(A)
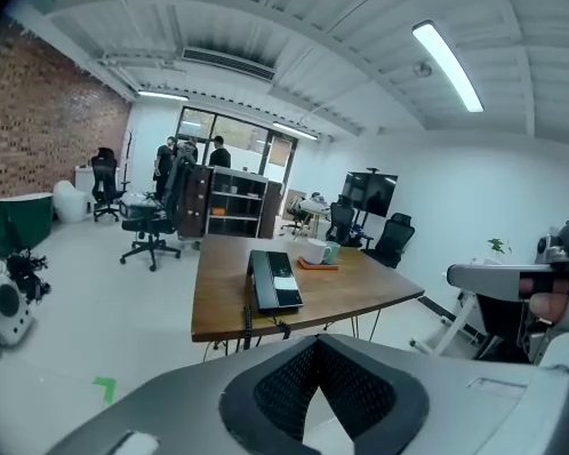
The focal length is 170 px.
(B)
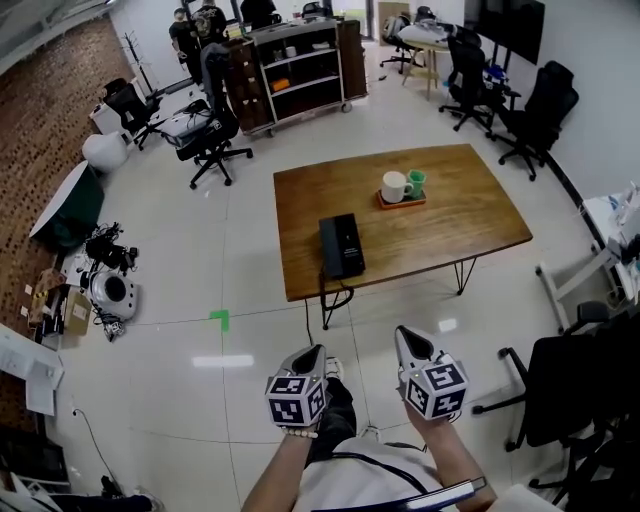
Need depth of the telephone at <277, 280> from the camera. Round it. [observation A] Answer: The distance from the camera to the telephone at <277, 280> is 0.4 meters.
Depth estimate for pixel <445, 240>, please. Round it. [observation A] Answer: The distance from the camera to pixel <445, 240> is 1.6 meters.
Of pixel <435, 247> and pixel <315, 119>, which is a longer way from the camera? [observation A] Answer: In terms of distance to the camera, between pixel <435, 247> and pixel <315, 119> the larger belongs to pixel <315, 119>.
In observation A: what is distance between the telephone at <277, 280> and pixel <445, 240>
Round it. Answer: Pixel <445, 240> lies at a distance from the telephone at <277, 280> of about 2.3 meters.
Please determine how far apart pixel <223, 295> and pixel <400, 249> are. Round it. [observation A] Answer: The distance from pixel <223, 295> to pixel <400, 249> is 2.3 meters.
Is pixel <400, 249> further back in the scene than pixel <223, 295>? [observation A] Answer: Yep.
